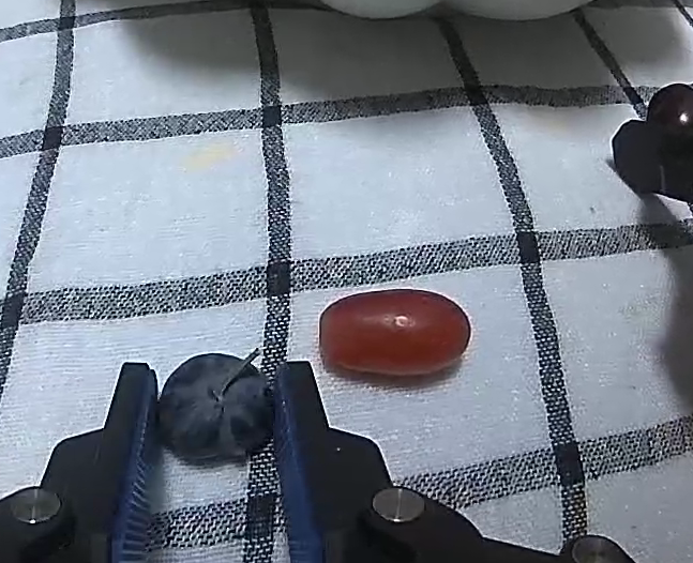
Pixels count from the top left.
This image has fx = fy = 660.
Is the point at (298, 369) in excess of 8 inches from the lens?
Options: Yes | No
No
Give an estimate of the distance between the point at (646, 21) and the point at (406, 443).
Options: 4.0 inches | 7.5 inches
7.5 inches
Is the gap between the camera and the point at (573, 45) smaller than 3.3 inches?
Options: Yes | No
No
Give the depth of the point at (326, 514) relative to the camera.
Options: 0.7 inches | 3.2 inches | 1.5 inches
3.2 inches
